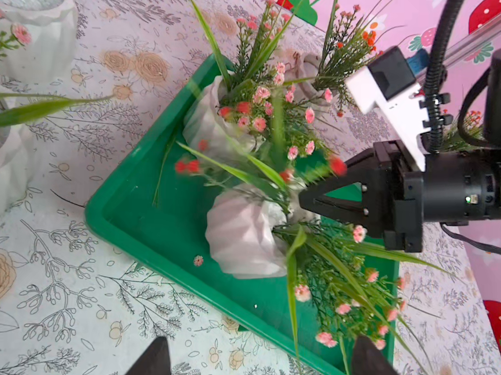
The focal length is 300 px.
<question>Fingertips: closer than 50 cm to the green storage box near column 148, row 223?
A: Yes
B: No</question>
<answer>A: Yes</answer>
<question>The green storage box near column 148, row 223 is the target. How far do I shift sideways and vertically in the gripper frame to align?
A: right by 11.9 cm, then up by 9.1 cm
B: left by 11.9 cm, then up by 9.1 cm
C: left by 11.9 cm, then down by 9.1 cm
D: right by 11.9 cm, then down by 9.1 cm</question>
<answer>C: left by 11.9 cm, then down by 9.1 cm</answer>
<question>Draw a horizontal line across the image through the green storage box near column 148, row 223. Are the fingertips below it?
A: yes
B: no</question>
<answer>A: yes</answer>
